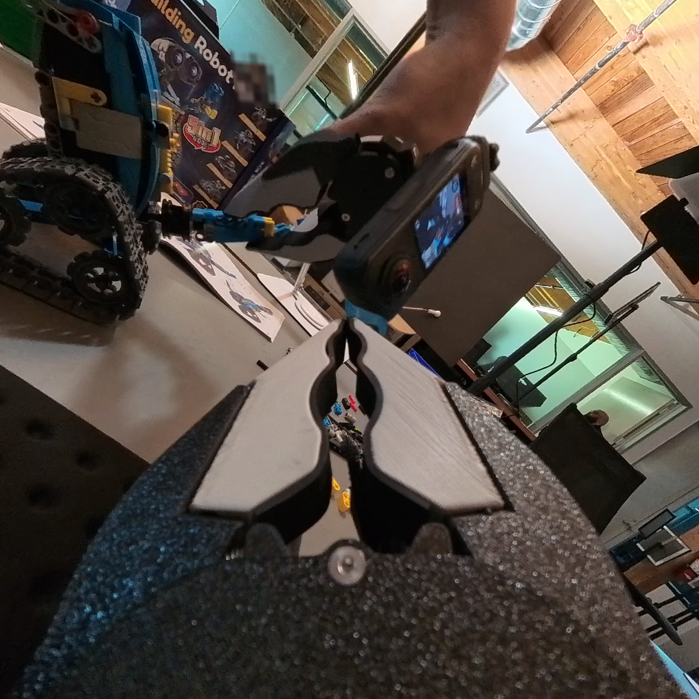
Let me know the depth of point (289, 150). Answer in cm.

20.6

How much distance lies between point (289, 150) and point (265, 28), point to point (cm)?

476.2

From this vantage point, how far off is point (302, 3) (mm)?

3574

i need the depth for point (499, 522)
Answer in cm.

6.0

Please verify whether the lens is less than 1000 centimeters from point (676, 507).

yes

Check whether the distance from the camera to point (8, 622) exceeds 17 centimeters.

no

